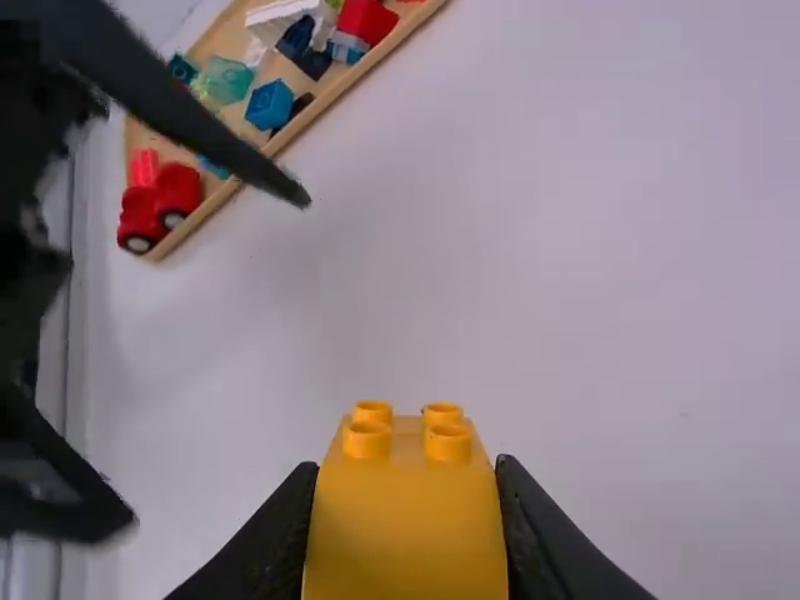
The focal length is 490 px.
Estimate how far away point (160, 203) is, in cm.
42.3
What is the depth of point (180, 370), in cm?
37.7
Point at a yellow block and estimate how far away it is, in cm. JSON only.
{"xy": [406, 521], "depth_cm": 7.7}
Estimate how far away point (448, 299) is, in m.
0.272
